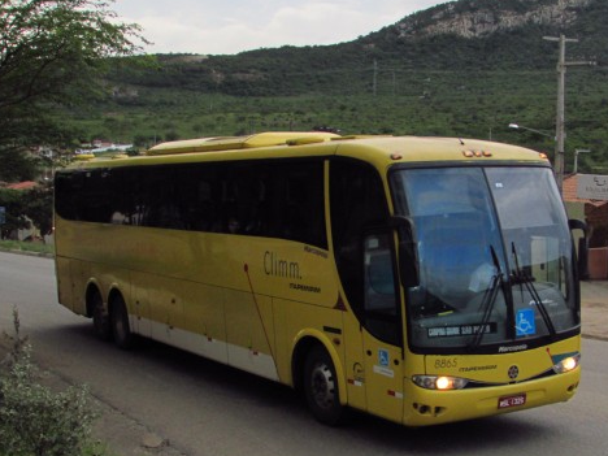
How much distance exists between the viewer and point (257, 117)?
2440 inches

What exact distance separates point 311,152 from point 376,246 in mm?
1728

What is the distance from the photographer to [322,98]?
261 ft

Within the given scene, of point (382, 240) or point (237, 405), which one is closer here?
point (382, 240)

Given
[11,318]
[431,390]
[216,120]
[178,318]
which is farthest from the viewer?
[216,120]

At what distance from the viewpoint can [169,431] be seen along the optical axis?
989 centimetres

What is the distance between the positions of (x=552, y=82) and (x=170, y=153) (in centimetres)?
6968

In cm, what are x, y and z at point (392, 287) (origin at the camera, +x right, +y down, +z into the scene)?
(88, 59, 838)

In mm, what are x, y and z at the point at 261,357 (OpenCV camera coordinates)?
(-533, 1642, 10797)

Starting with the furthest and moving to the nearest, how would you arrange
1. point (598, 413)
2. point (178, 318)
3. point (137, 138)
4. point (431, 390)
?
point (137, 138)
point (178, 318)
point (598, 413)
point (431, 390)

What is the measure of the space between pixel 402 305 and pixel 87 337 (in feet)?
33.8

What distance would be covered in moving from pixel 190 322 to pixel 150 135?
4105 centimetres

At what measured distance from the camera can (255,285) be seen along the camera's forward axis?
10781mm

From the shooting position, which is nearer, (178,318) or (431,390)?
(431,390)

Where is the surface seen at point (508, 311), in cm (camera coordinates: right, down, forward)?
(204, 83, 844)

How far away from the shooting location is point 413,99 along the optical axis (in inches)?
2946

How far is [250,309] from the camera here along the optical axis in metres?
10.9

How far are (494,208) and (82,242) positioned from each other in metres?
9.95

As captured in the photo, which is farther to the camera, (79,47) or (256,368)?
(79,47)

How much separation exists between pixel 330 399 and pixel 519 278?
255 centimetres

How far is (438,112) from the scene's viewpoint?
6503 cm

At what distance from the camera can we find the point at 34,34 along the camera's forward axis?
13546 mm

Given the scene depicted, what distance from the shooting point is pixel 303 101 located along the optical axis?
75333 millimetres
